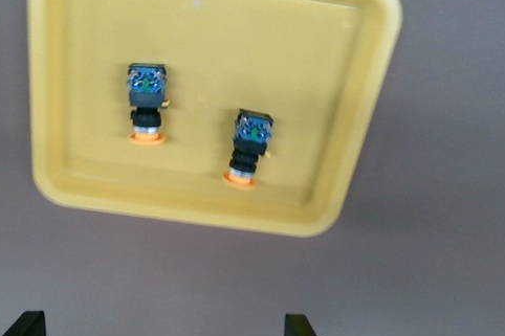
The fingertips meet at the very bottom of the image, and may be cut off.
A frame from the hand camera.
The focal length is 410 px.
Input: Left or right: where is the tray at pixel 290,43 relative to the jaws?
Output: right
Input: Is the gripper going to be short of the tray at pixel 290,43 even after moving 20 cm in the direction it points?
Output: yes
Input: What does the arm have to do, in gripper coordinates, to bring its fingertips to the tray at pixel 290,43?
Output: 10.7 cm to the right, then 16.4 cm up, then 26.0 cm forward
